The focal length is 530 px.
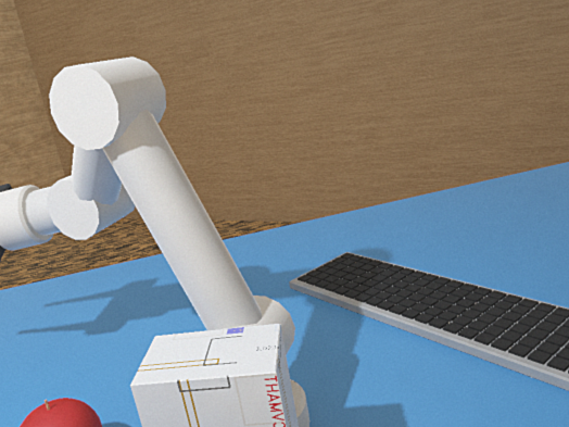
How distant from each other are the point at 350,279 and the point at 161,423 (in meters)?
0.454

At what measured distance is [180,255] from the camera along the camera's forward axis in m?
0.448

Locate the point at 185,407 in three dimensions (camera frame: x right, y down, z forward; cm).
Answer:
(-6.8, 13.3, 35.2)

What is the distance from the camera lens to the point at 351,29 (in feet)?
8.905

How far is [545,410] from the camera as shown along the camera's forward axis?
0.497 meters

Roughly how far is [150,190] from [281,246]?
567 mm

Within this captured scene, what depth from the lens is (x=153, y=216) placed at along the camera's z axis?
442 millimetres

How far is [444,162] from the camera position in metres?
2.727

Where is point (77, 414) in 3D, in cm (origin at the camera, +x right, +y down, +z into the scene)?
(-19.2, 18.6, 47.0)

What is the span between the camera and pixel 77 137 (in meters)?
0.426

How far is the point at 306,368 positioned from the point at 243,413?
10.36 inches

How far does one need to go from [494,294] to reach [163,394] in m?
0.471

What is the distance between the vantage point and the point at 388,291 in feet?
2.364

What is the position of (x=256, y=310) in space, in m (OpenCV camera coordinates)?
(-0.026, 0.088, 0.476)

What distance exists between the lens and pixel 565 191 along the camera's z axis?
103.6 centimetres

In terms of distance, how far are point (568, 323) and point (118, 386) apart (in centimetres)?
51.6

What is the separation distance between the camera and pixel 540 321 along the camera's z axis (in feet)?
2.003
